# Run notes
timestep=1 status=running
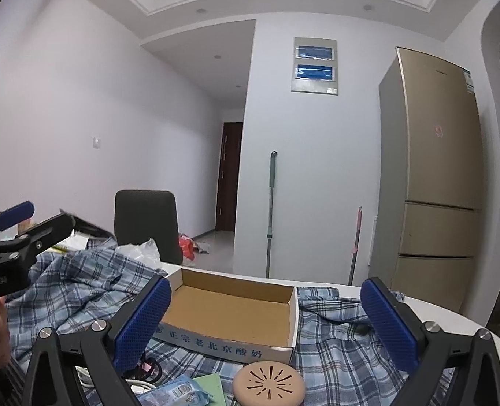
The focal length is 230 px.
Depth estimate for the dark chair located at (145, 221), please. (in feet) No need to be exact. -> 4 feet
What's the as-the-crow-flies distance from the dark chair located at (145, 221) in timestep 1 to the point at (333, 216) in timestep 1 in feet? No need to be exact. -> 4 feet
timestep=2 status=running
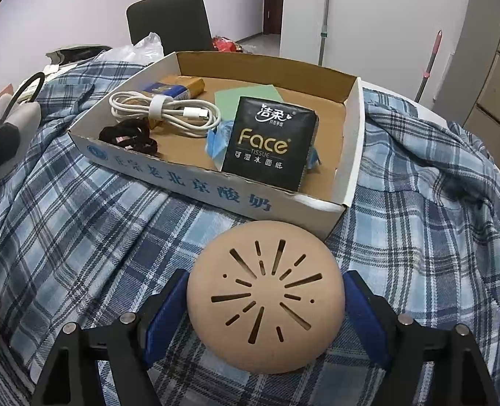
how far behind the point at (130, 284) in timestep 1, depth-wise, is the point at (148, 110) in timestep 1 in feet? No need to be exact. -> 6 feet
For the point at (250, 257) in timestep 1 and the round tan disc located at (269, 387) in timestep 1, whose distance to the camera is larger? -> the point at (250, 257) in timestep 1
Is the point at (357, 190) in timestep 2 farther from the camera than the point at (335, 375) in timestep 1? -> no
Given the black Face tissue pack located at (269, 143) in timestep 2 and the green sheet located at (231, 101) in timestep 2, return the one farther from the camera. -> the green sheet
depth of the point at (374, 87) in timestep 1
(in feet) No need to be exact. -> 4 feet
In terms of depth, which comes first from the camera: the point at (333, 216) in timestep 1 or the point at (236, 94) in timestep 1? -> the point at (333, 216) in timestep 1
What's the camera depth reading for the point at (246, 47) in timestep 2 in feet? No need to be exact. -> 8 feet
